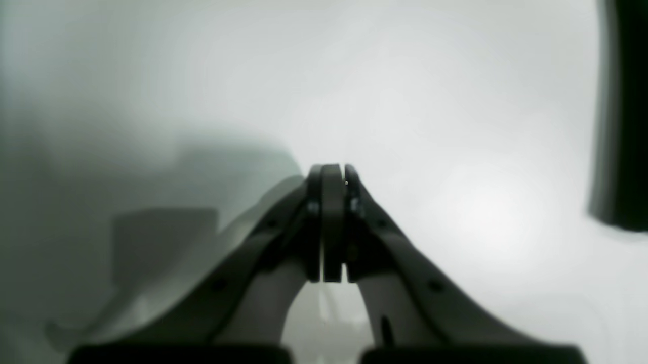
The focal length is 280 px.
Roughly how far is the T-shirt at column 622, row 101 from pixel column 366, row 90 in the actual scene? Tell me briefly.

13.5 cm or so.

What distance separates the T-shirt at column 622, row 101 from the camera? Tell me briefly.

14.0 cm or so.

Looking at this photo, what's the depth of pixel column 414, row 266? Tell me briefly.

Approximately 6.7 cm.

What distance separates pixel column 387, row 187 from the camera? Tell me briefly.

Close to 13.9 cm.

Depth to pixel column 149, row 113, please. Answer in a sentence.

The depth is 12.9 cm.

